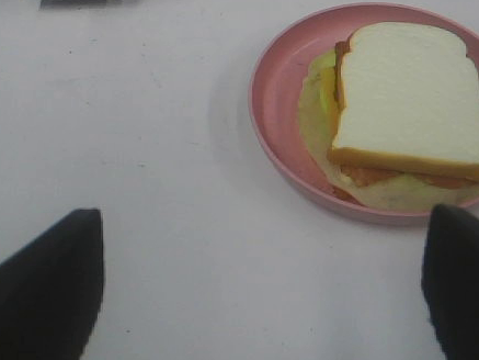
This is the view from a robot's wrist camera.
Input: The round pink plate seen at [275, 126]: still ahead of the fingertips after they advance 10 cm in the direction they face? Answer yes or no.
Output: yes
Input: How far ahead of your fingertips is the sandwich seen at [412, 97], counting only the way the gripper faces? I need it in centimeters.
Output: 26.0
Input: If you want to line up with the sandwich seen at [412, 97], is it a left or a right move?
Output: right
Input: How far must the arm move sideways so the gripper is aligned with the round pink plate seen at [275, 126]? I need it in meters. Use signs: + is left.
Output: -0.015
